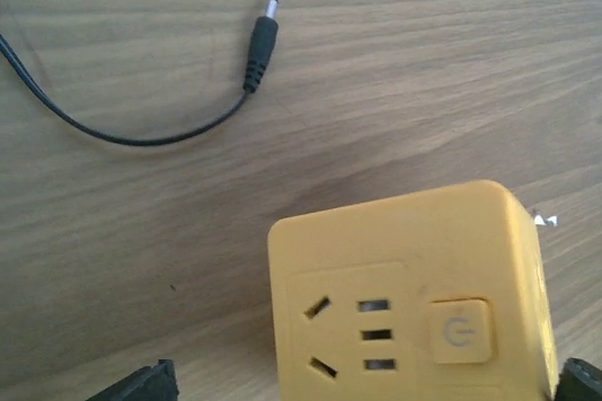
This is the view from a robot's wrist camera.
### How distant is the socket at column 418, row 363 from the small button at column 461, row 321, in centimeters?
1.2 centimeters

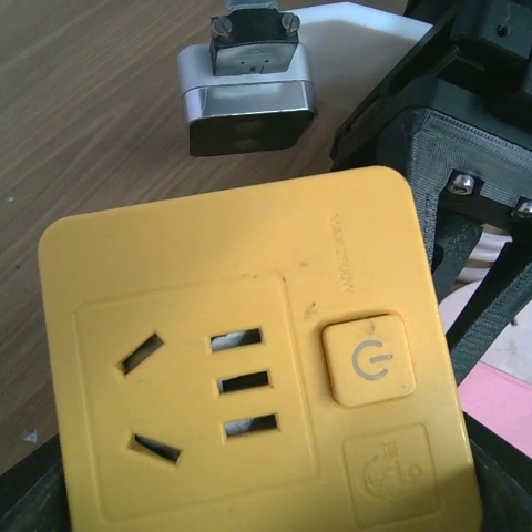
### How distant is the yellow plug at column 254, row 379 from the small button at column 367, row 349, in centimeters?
1.8 centimeters

